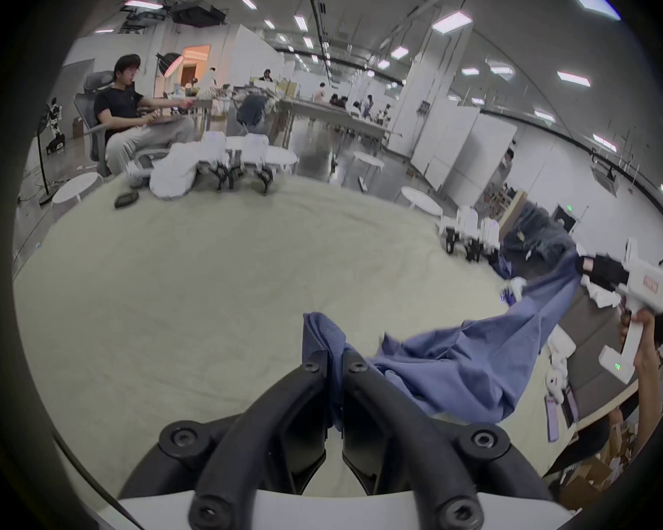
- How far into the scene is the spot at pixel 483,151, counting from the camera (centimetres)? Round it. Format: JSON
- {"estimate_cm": 249}
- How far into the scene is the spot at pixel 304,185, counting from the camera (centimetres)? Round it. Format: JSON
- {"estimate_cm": 80}
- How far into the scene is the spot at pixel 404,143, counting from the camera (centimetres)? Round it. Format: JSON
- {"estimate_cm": 486}
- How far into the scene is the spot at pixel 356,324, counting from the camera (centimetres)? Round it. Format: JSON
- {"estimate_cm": 40}
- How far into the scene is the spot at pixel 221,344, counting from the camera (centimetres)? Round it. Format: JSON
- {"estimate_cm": 29}
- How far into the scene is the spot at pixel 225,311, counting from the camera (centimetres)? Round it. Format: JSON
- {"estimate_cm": 34}
